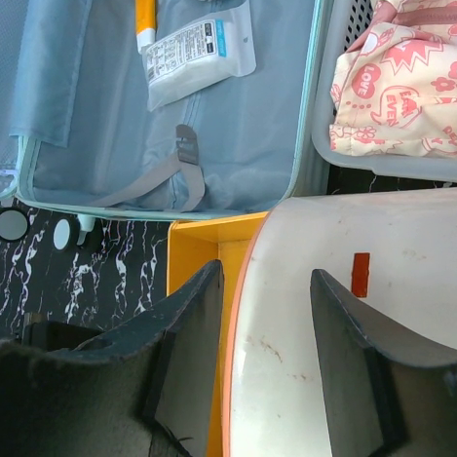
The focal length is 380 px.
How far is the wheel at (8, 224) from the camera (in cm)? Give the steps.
Actual size ~ 5.1 cm
Edge pixels: (8, 208), (8, 242)
Apparent size = 242 - 208 = 34 px
Depth = focal length * actual size / apparent size = 380 * 5.1 / 34 = 57.0 cm
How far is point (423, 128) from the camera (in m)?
0.294
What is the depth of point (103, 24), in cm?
58.4
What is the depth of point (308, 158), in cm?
33.6
